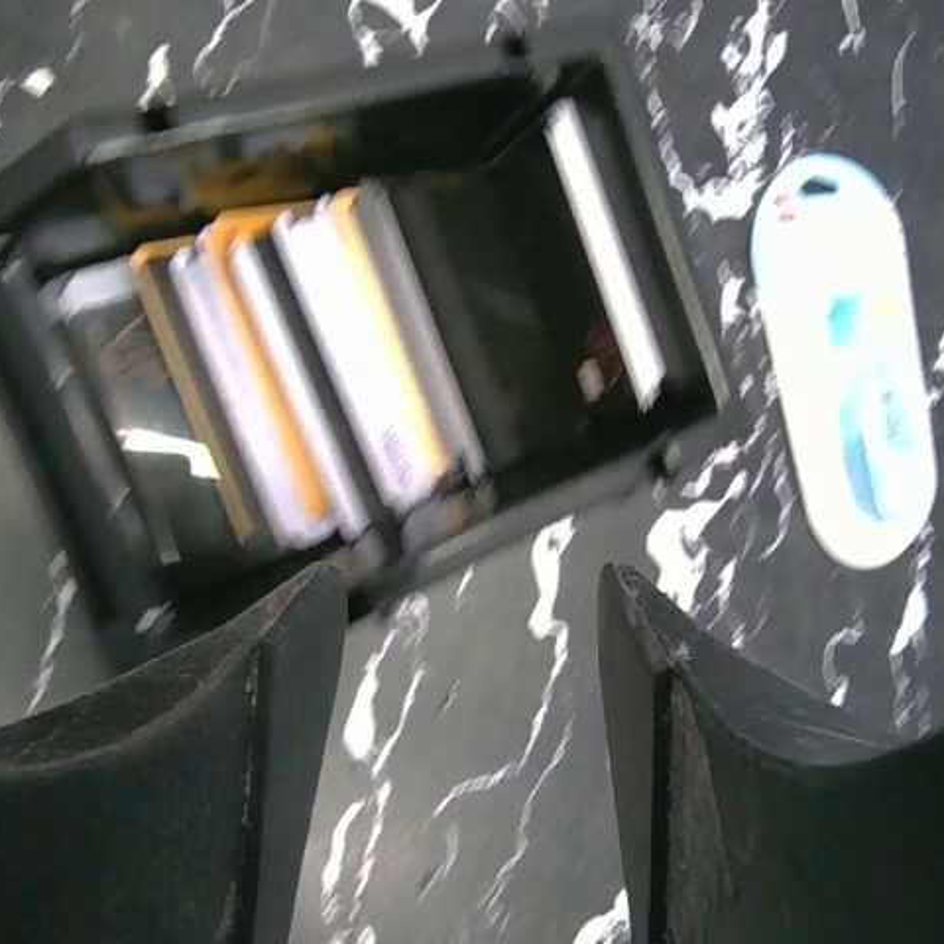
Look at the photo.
Guess the length of the blue-and-white oval pack near (830,254). (Unit: cm) Round it.
The maximum extent of the blue-and-white oval pack near (830,254) is roughly 17 cm.
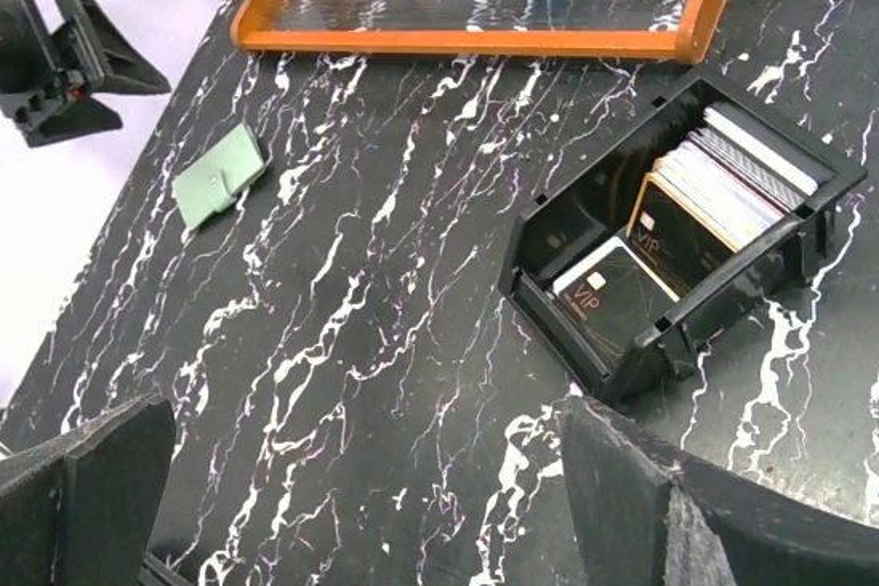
Guess the length of the black box near (573,220). (Unit: cm) Round it.
The maximum extent of the black box near (573,220) is roughly 18 cm.
